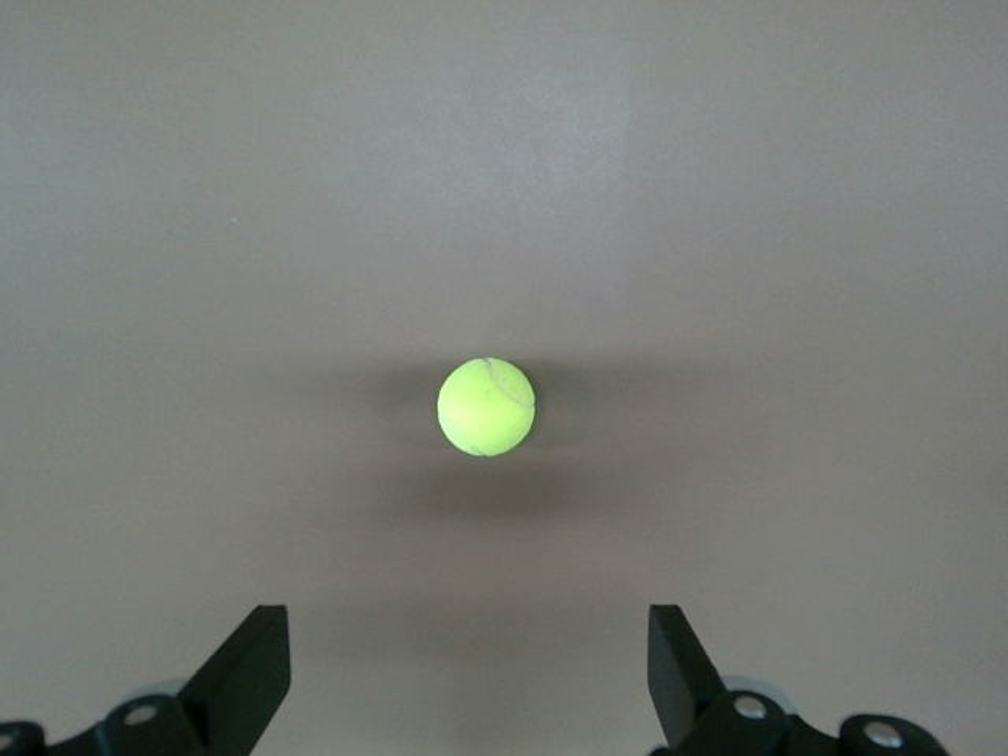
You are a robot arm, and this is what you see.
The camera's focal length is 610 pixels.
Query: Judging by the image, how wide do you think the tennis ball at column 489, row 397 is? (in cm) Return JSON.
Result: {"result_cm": 6.4}
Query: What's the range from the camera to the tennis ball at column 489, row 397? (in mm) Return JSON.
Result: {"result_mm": 397}
